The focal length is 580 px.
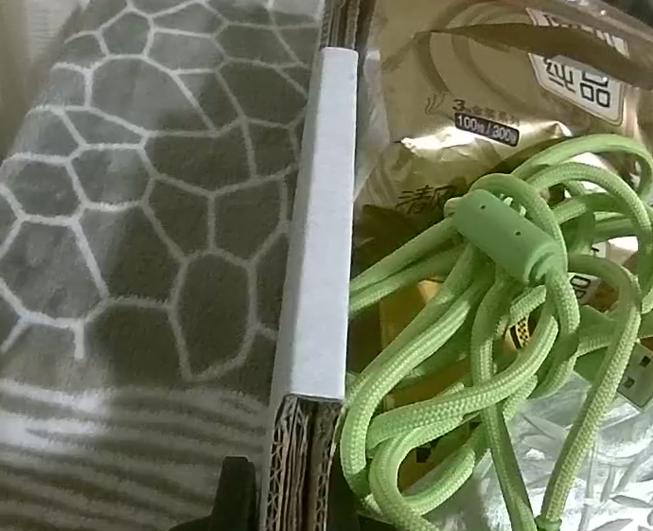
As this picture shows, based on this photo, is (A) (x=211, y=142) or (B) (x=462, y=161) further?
(A) (x=211, y=142)

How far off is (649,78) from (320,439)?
0.171 metres

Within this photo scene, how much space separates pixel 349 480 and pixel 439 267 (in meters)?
0.053

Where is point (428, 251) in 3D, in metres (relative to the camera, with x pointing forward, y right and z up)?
(0.129, 0.023, 0.003)

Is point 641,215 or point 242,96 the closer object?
point 641,215

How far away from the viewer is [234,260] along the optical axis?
0.169 metres

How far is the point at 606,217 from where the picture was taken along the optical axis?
137mm

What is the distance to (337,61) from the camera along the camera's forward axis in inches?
5.57

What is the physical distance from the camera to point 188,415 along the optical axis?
14.0 cm

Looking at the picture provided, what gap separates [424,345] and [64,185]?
124 mm

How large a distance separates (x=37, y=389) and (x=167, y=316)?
0.041 meters

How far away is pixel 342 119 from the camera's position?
0.426ft

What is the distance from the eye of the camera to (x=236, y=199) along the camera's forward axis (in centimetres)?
18.2

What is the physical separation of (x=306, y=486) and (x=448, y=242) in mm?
66

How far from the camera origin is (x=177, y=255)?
0.166m

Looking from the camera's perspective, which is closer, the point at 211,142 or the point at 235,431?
the point at 235,431

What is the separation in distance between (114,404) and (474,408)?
88 millimetres

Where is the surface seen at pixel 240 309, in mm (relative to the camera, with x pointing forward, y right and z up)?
(160, -24, -12)

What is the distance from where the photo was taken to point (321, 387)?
0.300ft

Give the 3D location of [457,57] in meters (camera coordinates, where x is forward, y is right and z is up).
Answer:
(0.157, 0.038, 0.060)

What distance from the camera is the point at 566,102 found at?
15.4 centimetres
